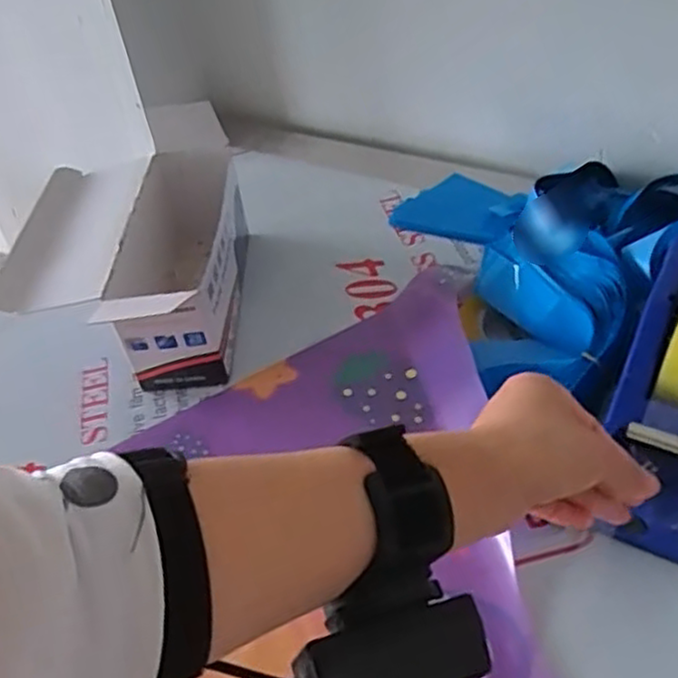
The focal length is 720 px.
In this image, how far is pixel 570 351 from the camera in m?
0.53

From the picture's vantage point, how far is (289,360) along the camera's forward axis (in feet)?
1.99

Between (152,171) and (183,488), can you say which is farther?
(152,171)

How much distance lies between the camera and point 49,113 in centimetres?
144.8

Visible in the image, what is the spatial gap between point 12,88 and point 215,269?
1.08 meters

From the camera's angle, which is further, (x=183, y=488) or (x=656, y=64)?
(x=656, y=64)

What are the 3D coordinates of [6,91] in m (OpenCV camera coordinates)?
(-0.664, -0.495, 1.378)

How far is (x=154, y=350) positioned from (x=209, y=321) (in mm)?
55

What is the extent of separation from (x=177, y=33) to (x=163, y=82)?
10.1 cm

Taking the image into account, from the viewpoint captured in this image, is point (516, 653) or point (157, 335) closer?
point (516, 653)

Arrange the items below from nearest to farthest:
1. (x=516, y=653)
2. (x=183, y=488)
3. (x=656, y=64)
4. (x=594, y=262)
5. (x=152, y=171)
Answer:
(x=183, y=488), (x=516, y=653), (x=594, y=262), (x=152, y=171), (x=656, y=64)

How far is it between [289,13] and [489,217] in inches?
17.07

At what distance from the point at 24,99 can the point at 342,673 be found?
1432mm

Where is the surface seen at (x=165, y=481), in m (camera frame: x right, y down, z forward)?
(-0.055, 0.045, 0.227)

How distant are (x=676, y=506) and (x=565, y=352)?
0.464 ft

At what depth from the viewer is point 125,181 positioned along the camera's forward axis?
61.5 cm

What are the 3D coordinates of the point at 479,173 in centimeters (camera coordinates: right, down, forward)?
(15.1, -17.9, 78.1)

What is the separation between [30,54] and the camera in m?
1.25

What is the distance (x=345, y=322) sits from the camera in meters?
0.64

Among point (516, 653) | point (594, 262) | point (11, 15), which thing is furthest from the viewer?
point (11, 15)

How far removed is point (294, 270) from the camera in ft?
2.29

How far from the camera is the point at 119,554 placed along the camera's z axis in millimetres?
199

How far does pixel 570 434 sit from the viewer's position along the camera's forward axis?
33.4cm
